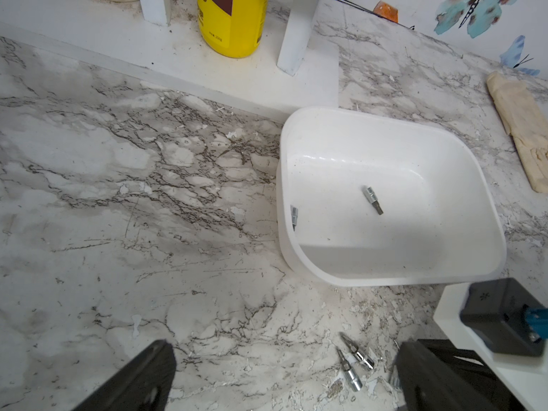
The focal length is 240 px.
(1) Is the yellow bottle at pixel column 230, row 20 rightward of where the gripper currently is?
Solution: No.
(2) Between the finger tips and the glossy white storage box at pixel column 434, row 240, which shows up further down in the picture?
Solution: The finger tips.
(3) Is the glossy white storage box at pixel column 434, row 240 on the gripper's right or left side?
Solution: Right.
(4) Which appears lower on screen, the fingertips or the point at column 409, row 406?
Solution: The point at column 409, row 406.
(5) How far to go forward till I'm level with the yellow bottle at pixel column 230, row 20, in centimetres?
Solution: 24.0 centimetres.
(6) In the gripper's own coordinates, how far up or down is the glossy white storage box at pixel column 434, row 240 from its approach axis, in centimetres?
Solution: Down: 7.4 centimetres.
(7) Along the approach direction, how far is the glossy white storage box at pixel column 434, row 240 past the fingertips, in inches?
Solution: 7.8 inches.
